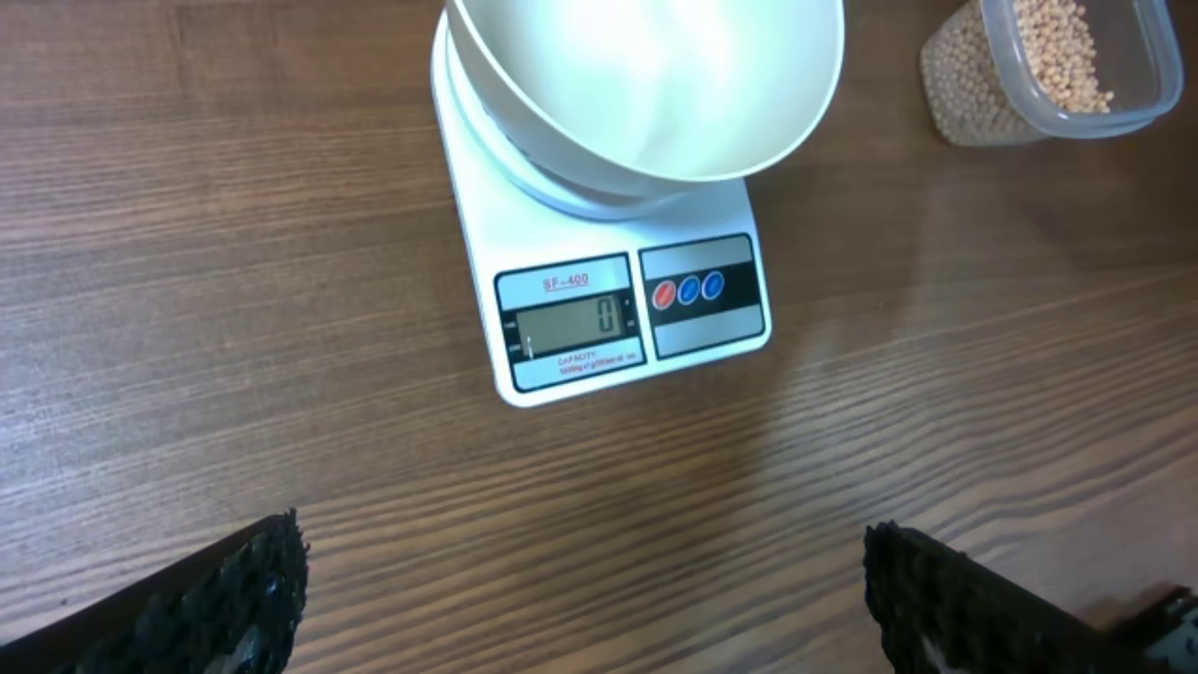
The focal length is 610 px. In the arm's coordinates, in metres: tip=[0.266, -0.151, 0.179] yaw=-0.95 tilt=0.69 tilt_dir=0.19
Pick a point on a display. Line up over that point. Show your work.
Display: pixel (571, 324)
Where the gripper would land: (456, 477)
Gap right in the image ≈ 0.046 m
Gap up in the image ≈ 0.070 m
Image right, in the arm's axes = (cos(yaw), sin(yaw)) = (cos(-0.95), sin(-0.95)) = (0.582, -0.813)
Image up, in the arm's axes = (-sin(yaw), cos(yaw)) = (0.813, 0.582)
Move = gap right × image right + gap up × image up = 0.046 × (0.582, -0.813) + 0.070 × (0.813, 0.582) = (0.084, 0.003) m
Goal = tip + move = (0.266, -0.151) + (0.084, 0.003) = (0.350, -0.148) m
Length of the move = √(0.084² + 0.003²) = 0.084 m
Lined up before the move (within 0.02 m)? 0.084 ≥ 0.02, so no
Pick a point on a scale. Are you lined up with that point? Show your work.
Scale: pixel (622, 279)
Where the gripper would land: (456, 477)
Gap right in the image ≈ 0.072 m
Gap up in the image ≈ 0.094 m
Image right, in the arm's axes = (cos(yaw), sin(yaw)) = (cos(-0.95), sin(-0.95)) = (0.582, -0.813)
Image up, in the arm's axes = (-sin(yaw), cos(yaw)) = (0.813, 0.582)
Move = gap right × image right + gap up × image up = 0.072 × (0.582, -0.813) + 0.094 × (0.813, 0.582) = (0.118, -0.004) m
Goal = tip + move = (0.266, -0.151) + (0.118, -0.004) = (0.384, -0.155) m
Length of the move = √(0.118² + (-0.004)²) = 0.118 m
Lined up (within 0.02 m)? 0.118 ≥ 0.02, so no
